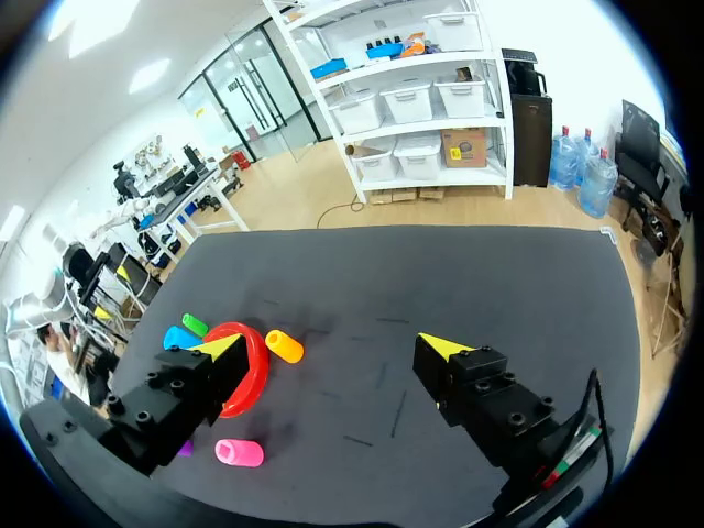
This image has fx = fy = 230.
what depth is pixel (450, 299) at
1. 0.62 meters 2. 0.06 meters 3. 0.13 meters 4. 0.28 meters
=> 4. 0.28 meters
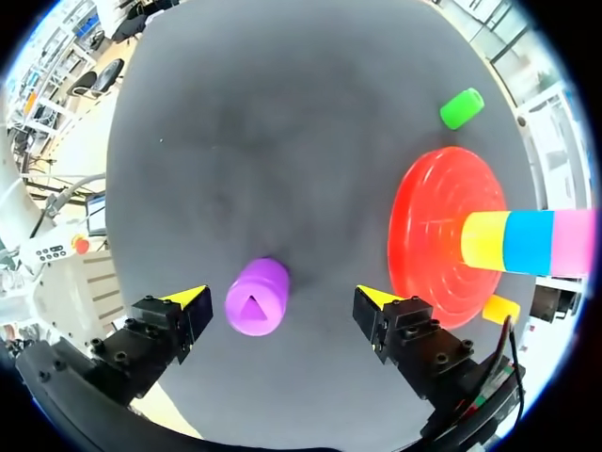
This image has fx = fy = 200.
what depth is pixel (307, 374) at
1. 0.27 meters 2. 0.53 meters 3. 0.14 meters
=> 3. 0.14 meters
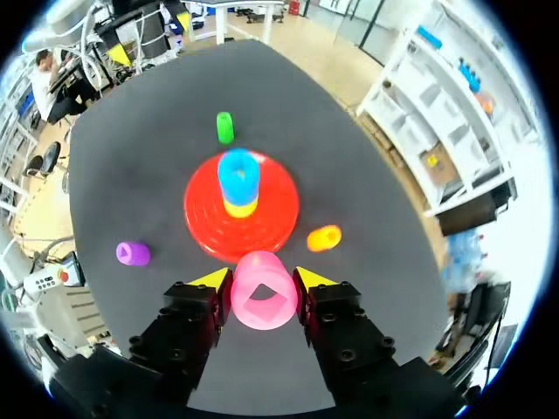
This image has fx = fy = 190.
what depth is the orange cylinder seen at (323, 236) at
1. 0.06 meters 2. 0.24 meters 3. 0.48 meters 4. 0.12 meters
=> 2. 0.24 meters
